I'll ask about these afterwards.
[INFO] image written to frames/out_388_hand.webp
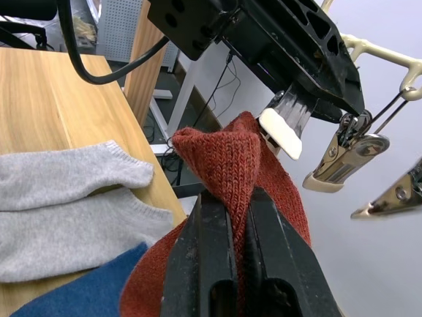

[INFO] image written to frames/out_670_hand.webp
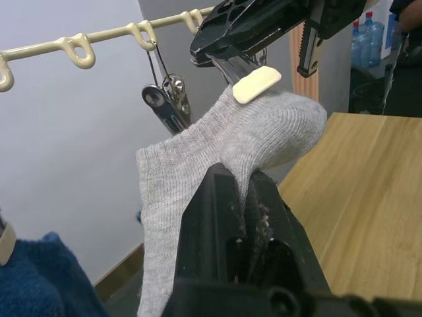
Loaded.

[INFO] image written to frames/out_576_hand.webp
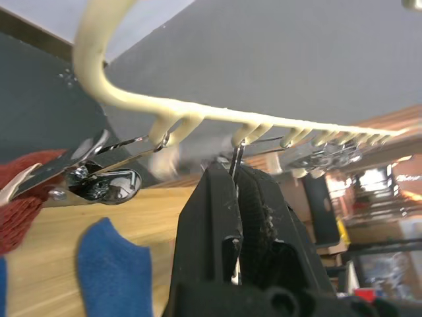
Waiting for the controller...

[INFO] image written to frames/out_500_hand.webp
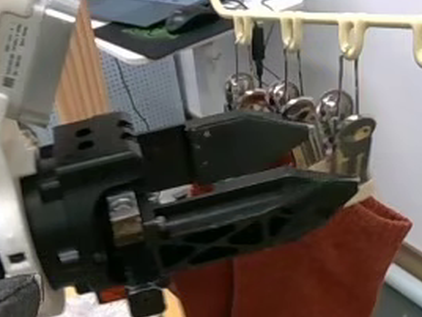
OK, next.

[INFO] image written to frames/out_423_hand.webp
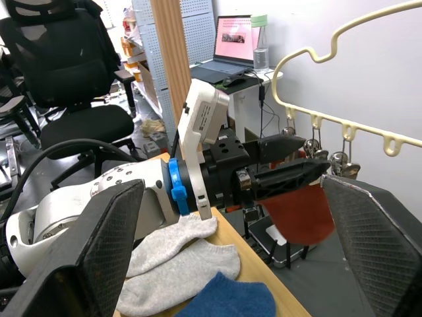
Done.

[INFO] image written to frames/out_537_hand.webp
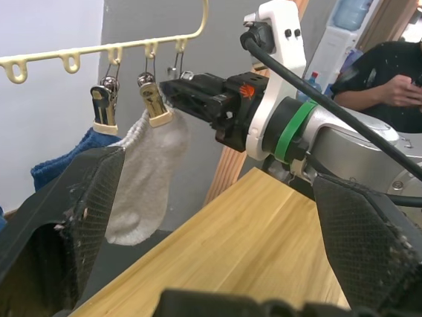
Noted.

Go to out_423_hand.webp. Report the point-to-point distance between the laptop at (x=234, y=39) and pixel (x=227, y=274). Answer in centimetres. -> About 127.1cm.
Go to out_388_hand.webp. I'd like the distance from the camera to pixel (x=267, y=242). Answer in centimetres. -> About 6.6cm.
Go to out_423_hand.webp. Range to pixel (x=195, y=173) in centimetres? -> About 21.1cm.
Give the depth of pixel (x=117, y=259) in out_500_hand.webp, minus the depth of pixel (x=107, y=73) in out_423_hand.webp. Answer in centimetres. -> -140.4cm.
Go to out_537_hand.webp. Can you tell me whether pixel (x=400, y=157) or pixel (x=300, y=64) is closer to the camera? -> Pixel (x=400, y=157).
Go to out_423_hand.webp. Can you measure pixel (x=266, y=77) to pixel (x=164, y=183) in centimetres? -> About 105.8cm.
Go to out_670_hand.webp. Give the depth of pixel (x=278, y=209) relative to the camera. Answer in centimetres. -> About 7.0cm.
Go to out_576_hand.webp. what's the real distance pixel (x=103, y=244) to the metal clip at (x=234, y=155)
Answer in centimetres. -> About 26.6cm.
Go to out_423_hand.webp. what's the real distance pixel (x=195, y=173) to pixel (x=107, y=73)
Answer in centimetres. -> About 162.7cm.
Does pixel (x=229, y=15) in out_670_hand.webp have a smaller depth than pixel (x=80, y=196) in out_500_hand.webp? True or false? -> True.
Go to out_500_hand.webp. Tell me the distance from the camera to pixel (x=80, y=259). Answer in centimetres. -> About 19.8cm.
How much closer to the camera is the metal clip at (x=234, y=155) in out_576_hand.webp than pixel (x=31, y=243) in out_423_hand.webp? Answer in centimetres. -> 10.7cm.
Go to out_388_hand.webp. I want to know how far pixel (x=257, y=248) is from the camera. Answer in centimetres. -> About 6.6cm.
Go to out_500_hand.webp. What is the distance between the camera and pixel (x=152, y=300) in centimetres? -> About 20.6cm.
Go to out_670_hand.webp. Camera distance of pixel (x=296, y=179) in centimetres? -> About 41.2cm.
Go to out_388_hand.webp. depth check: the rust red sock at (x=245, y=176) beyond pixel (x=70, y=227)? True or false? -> False.
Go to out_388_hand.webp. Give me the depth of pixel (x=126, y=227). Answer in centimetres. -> About 28.4cm.
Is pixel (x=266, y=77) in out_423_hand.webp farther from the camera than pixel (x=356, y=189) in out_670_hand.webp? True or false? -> True.
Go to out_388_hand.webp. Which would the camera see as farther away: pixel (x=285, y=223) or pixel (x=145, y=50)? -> Pixel (x=145, y=50).
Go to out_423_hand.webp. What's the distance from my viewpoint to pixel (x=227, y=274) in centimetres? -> About 36.3cm.
